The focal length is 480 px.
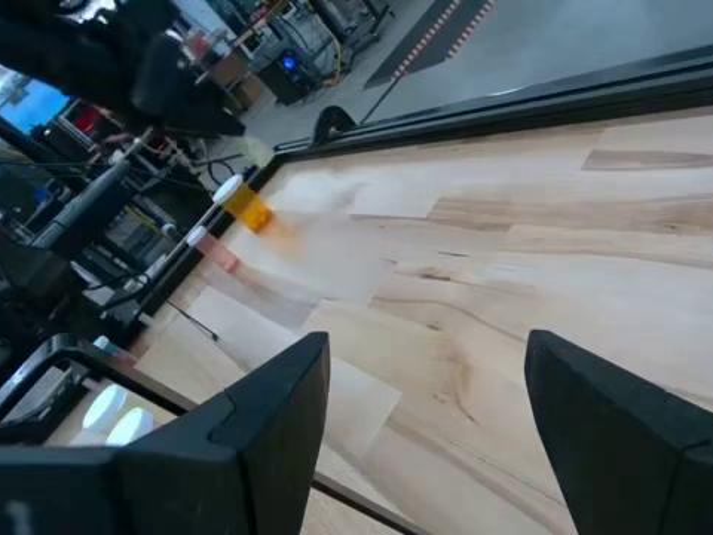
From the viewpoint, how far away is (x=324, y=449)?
0.952 ft

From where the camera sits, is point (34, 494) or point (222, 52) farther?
point (222, 52)

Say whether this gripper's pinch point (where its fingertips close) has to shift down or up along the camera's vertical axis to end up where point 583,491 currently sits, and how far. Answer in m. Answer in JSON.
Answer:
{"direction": "down", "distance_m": 0.019}

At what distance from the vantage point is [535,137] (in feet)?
1.174

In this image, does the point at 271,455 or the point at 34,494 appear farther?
the point at 271,455

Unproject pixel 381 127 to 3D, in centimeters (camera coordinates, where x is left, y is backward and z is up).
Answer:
(-2.9, -55.5, 16.3)

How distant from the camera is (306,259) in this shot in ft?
1.591

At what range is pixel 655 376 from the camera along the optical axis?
190 mm

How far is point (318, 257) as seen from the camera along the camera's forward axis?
46.9cm

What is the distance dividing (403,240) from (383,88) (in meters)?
3.187

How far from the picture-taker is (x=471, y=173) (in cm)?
38.4

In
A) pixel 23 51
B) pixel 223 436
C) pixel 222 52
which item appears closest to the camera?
pixel 223 436

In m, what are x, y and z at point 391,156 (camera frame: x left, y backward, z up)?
(-0.038, -0.510, 0.118)

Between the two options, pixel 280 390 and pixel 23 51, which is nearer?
pixel 280 390

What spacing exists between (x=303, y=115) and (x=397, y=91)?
100.9 cm

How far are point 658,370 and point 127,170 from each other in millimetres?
1098

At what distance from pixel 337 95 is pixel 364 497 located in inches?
156.85

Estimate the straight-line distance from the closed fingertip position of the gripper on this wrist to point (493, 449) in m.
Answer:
0.135

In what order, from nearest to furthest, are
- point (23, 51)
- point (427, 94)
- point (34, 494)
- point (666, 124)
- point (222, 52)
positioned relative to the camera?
point (34, 494), point (666, 124), point (23, 51), point (427, 94), point (222, 52)

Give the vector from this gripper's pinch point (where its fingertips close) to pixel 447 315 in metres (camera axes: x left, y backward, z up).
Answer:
(-0.041, -0.187, -0.011)

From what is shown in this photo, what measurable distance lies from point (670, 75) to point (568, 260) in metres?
0.134

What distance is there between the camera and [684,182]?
0.791 ft

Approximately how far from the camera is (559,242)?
0.895 feet

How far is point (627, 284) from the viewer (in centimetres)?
22.5

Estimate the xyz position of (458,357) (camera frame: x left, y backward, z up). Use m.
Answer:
(-0.058, -0.267, -0.051)

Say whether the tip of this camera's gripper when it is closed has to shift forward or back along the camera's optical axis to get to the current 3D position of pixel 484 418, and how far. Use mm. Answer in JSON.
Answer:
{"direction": "forward", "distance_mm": 122}

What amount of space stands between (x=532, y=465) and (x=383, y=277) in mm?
195
